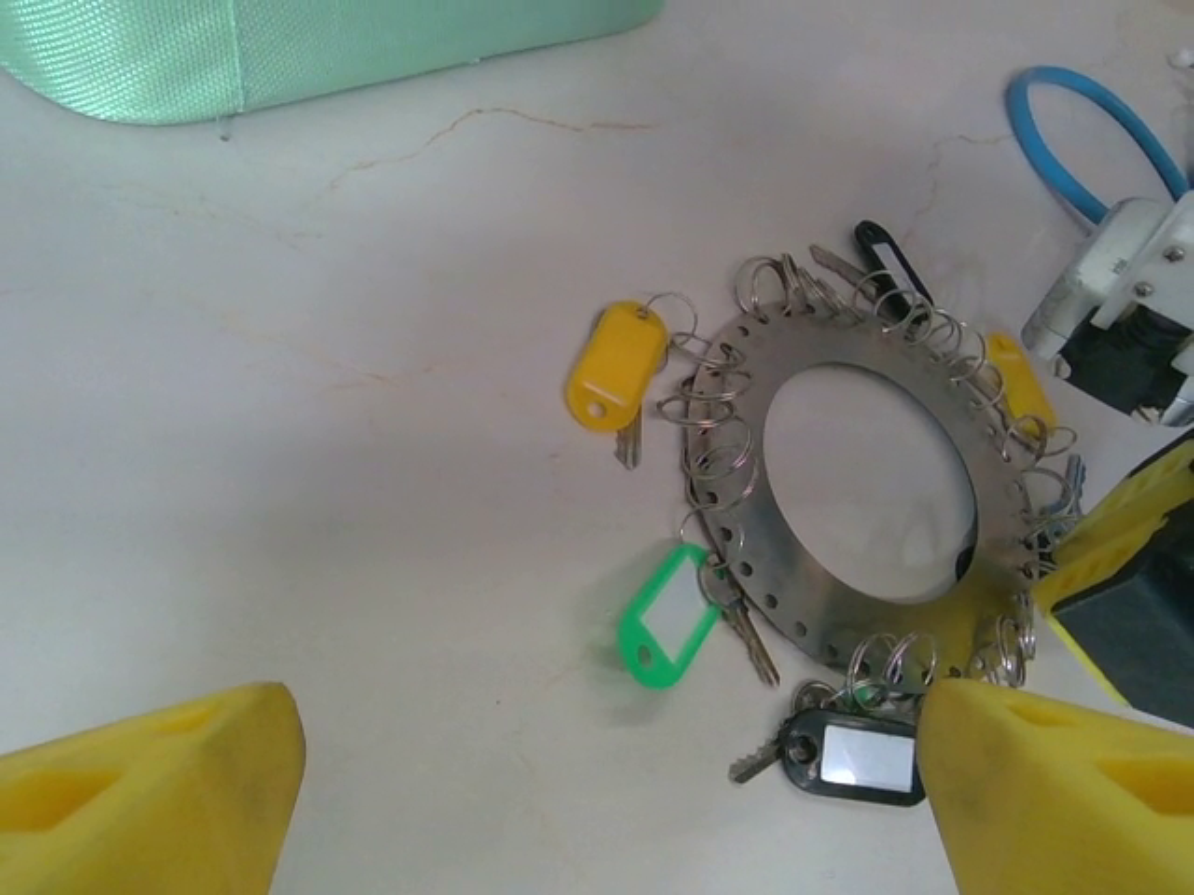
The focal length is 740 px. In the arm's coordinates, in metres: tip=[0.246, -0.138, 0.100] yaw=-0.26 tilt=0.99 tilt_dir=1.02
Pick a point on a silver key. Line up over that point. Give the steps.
Silver key: pixel (627, 452)
Where the gripper would land: (458, 765)
Offset right in the image ≈ 0.042 m
Offset up in the image ≈ 0.086 m
Image right, in the arm's axes = (cos(yaw), sin(yaw)) = (cos(-0.26), sin(-0.26)) = (0.966, -0.257)
Image up, in the arm's axes = (-sin(yaw), cos(yaw)) = (0.257, 0.966)
Move = offset right · image right + offset up · image up = 0.042 · (0.966, -0.257) + 0.086 · (0.257, 0.966) = (0.063, 0.072) m
Goal = tip + move = (0.246, -0.138) + (0.063, 0.072) = (0.309, -0.066) m
Length of the move = √(0.063² + 0.072²) = 0.096 m
Lined up before moving (within 0.02 m)? 0.096 ≥ 0.02, so no
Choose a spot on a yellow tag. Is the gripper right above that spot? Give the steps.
Yellow tag: pixel (1027, 396)
Where the gripper would land: (458, 765)
Offset right in the image ≈ 0.215 m
Offset up in the image ≈ 0.139 m
Image right, in the arm's axes = (cos(yaw), sin(yaw)) = (cos(-0.26), sin(-0.26)) = (0.966, -0.257)
Image up, in the arm's axes = (-sin(yaw), cos(yaw)) = (0.257, 0.966)
Move = offset right · image right + offset up · image up = 0.215 · (0.966, -0.257) + 0.139 · (0.257, 0.966) = (0.243, 0.079) m
Goal = tip + move = (0.246, -0.138) + (0.243, 0.079) = (0.489, -0.059) m
Length of the move = √(0.243² + 0.079²) = 0.256 m
Lined up (within 0.02 m)? 0.256 ≥ 0.02, so no
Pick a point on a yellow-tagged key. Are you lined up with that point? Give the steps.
Yellow-tagged key: pixel (627, 344)
Where the gripper would land: (458, 765)
Offset right in the image ≈ 0.040 m
Offset up in the image ≈ 0.118 m
Image right, in the arm's axes = (cos(yaw), sin(yaw)) = (cos(-0.26), sin(-0.26)) = (0.966, -0.257)
Image up, in the arm's axes = (-sin(yaw), cos(yaw)) = (0.257, 0.966)
Move = offset right · image right + offset up · image up = 0.040 · (0.966, -0.257) + 0.118 · (0.257, 0.966) = (0.069, 0.104) m
Goal = tip + move = (0.246, -0.138) + (0.069, 0.104) = (0.315, -0.034) m
Length of the move = √(0.069² + 0.104²) = 0.125 m
Lined up (within 0.02 m)? 0.125 ≥ 0.02, so no
